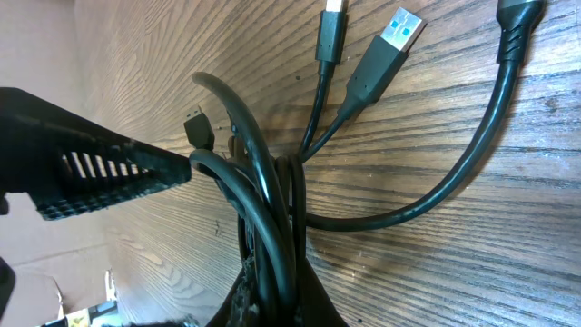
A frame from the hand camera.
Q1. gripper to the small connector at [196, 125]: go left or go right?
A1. left

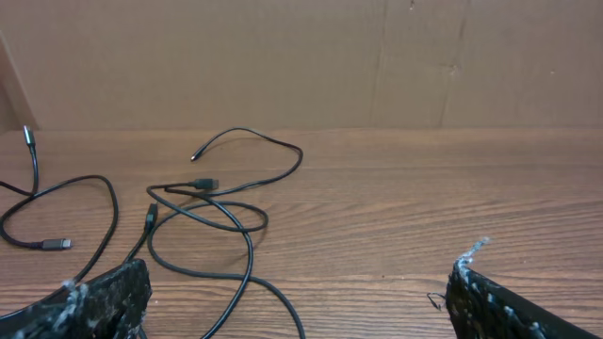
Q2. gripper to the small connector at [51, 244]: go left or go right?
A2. left

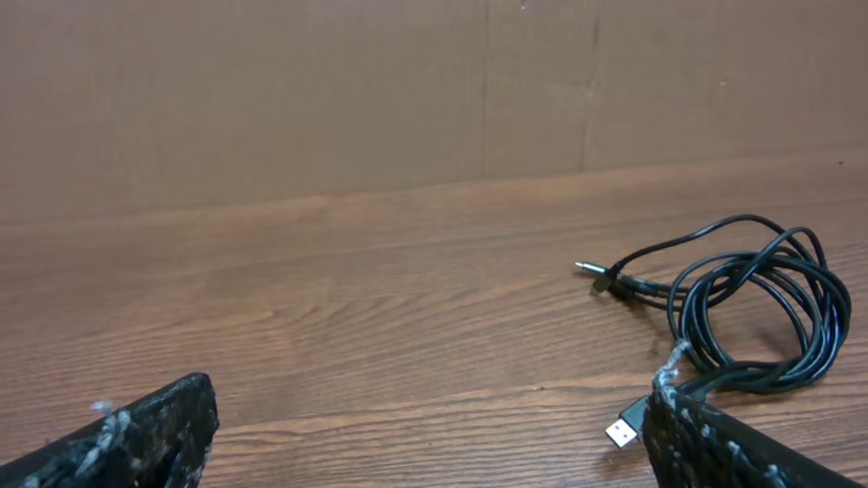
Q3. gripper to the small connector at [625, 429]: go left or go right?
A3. right

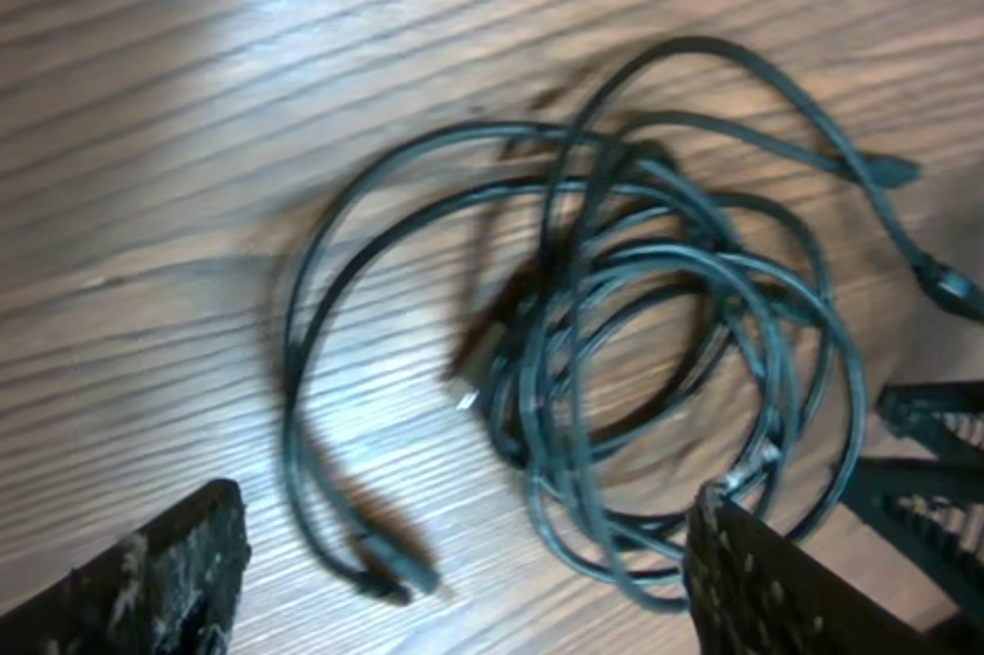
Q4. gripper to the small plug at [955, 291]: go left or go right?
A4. right

